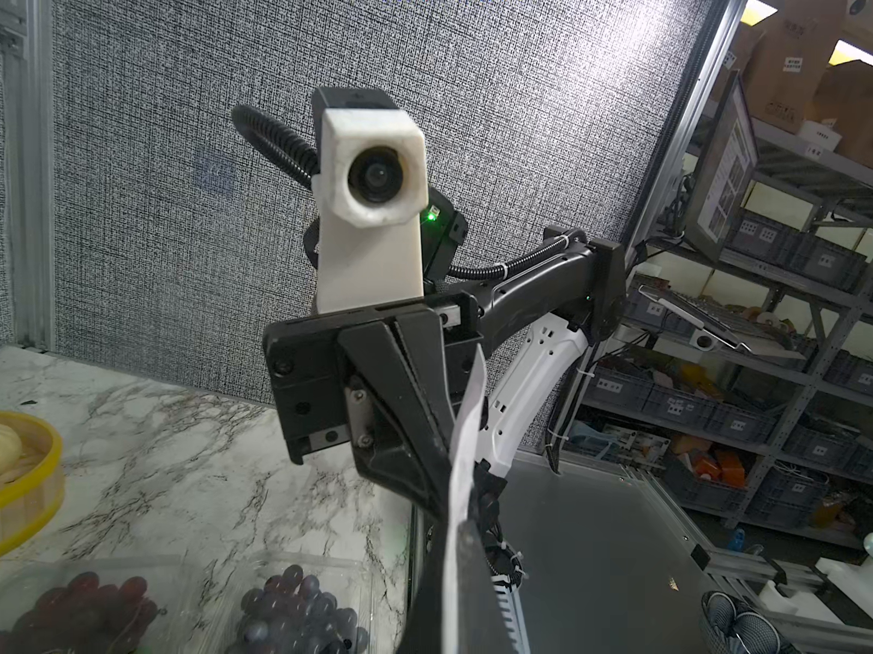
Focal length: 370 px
Quick one: depth of the red-fruit box located at (102, 605)? Tell me briefly.
About 27cm.
Tell me the horizontal and vertical moves to align the end effector with the red-fruit box located at (102, 605). Answer in a sentence.
The offset is 26cm left and 20cm down.
